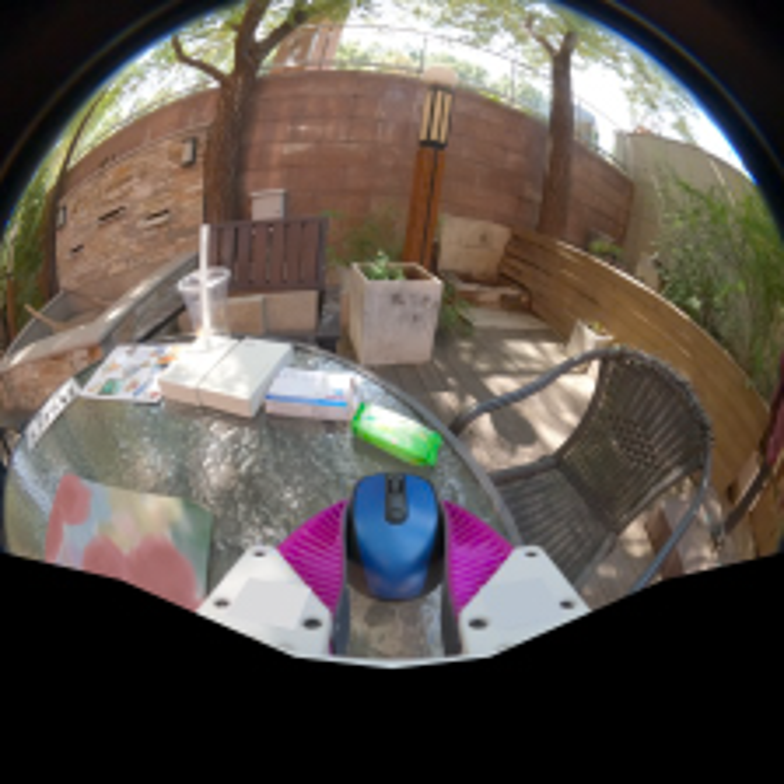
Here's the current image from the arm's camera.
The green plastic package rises 1.9 cm from the work surface.
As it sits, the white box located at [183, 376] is 2.8 cm tall.
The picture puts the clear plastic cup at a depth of 37.7 cm.
